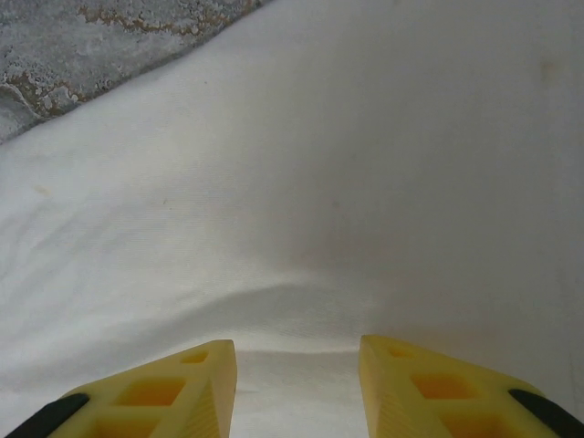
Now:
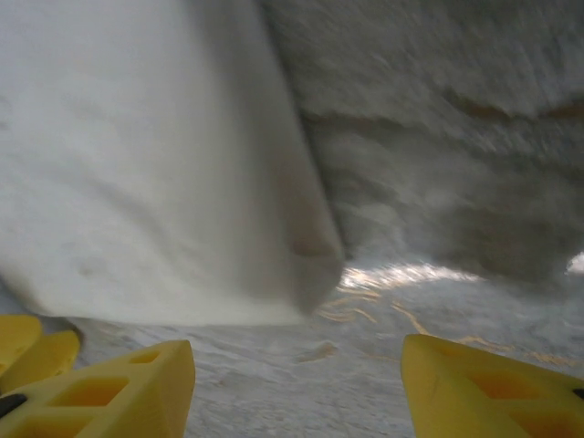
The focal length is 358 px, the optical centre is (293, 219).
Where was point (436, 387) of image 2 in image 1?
on the gripper
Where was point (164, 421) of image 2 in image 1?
on the gripper
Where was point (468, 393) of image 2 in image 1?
on the gripper
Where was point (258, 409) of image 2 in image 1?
out of view
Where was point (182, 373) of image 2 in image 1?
on the gripper
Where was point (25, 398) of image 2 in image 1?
on the gripper
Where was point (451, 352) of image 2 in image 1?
on the gripper
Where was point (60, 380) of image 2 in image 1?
on the gripper
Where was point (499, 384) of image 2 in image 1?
on the gripper
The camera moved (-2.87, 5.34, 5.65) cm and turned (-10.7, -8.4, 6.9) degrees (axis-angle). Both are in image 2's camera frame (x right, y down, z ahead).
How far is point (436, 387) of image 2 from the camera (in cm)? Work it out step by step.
In image 1: it moves with the camera, so can't triangulate
Estimated depth ≈ 7.3 cm
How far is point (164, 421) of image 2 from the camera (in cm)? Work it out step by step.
In image 1: it moves with the camera, so can't triangulate
Estimated depth ≈ 7.6 cm
